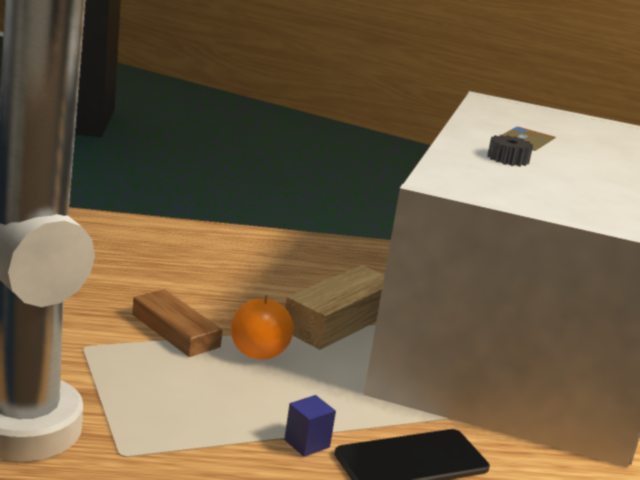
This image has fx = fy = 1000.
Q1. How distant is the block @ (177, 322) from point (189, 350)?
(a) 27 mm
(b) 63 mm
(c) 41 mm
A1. (c) 41 mm

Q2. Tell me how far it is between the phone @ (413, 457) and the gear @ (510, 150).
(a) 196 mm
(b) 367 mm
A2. (b) 367 mm

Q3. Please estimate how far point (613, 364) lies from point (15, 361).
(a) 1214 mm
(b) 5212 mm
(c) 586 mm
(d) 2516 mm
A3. (c) 586 mm

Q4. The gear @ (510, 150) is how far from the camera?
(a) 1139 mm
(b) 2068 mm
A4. (a) 1139 mm

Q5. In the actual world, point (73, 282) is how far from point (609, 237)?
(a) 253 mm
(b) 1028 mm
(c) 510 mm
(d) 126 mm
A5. (c) 510 mm

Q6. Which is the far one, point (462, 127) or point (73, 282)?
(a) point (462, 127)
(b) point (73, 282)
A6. (a) point (462, 127)

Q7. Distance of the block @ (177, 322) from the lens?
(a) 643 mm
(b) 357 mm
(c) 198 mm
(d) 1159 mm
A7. (d) 1159 mm

